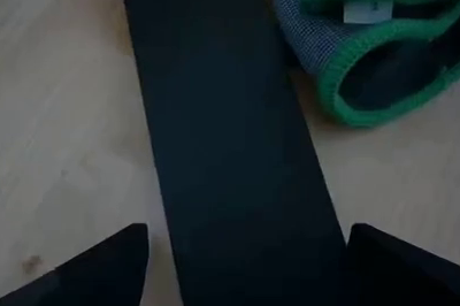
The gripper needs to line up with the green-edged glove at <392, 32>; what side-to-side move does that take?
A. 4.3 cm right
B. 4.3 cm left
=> A.
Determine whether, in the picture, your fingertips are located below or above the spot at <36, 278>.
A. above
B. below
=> A.
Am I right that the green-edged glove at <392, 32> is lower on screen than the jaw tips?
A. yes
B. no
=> B.
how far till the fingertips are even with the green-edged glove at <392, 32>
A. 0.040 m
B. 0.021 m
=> B.
